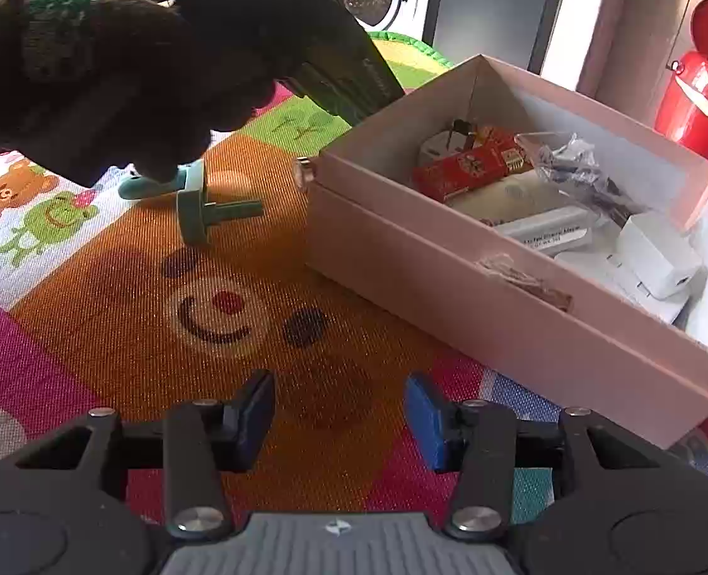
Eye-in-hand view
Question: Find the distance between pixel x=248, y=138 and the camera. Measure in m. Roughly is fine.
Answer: 0.31 metres or so.

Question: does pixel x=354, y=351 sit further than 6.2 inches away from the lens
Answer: yes

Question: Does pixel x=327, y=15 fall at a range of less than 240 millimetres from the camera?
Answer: yes

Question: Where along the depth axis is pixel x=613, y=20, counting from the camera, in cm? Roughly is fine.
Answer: Its depth is about 93 centimetres.

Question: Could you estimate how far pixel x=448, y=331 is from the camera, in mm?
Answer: Looks like 202 millimetres.

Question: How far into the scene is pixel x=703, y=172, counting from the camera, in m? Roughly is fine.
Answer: I'd say 0.25 metres.

